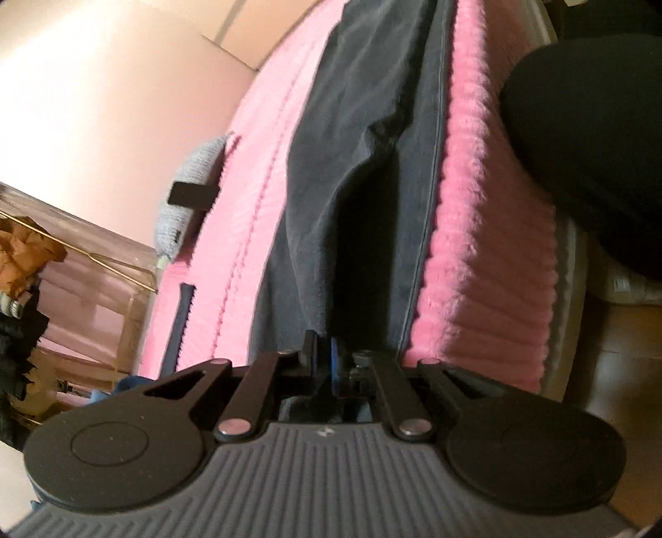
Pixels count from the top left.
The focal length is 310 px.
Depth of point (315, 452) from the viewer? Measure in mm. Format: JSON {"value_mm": 54}
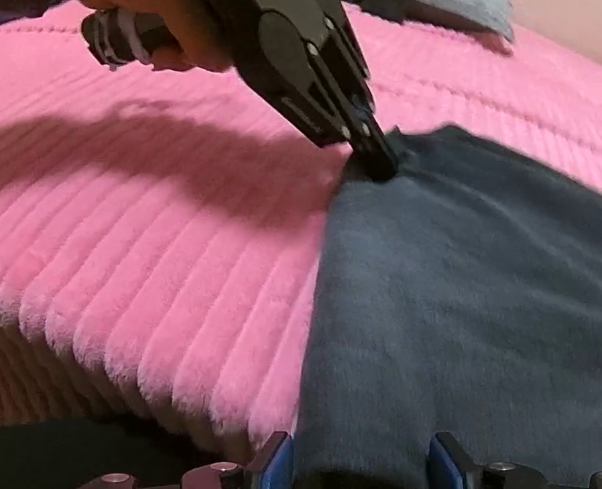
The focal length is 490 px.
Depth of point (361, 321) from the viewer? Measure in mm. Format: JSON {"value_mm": 177}
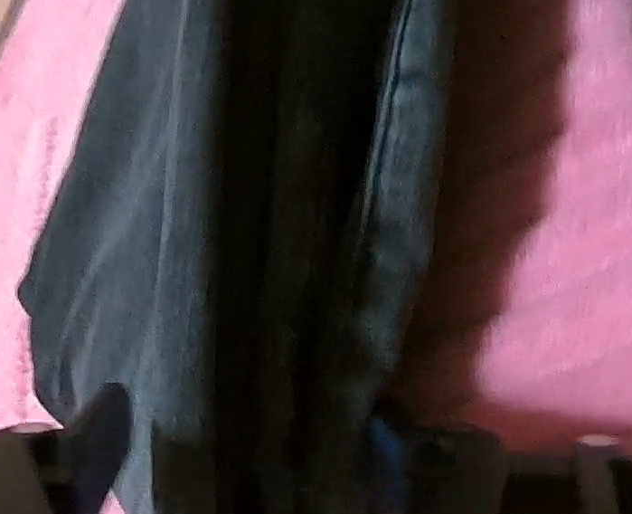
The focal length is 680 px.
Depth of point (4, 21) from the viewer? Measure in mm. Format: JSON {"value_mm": 1125}
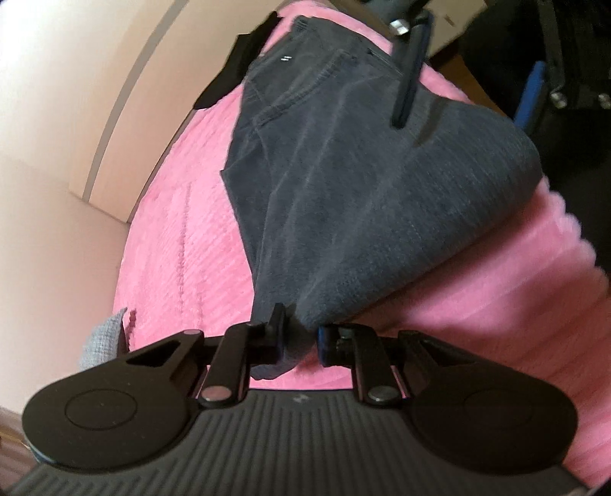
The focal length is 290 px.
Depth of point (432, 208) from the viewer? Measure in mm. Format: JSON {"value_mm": 116}
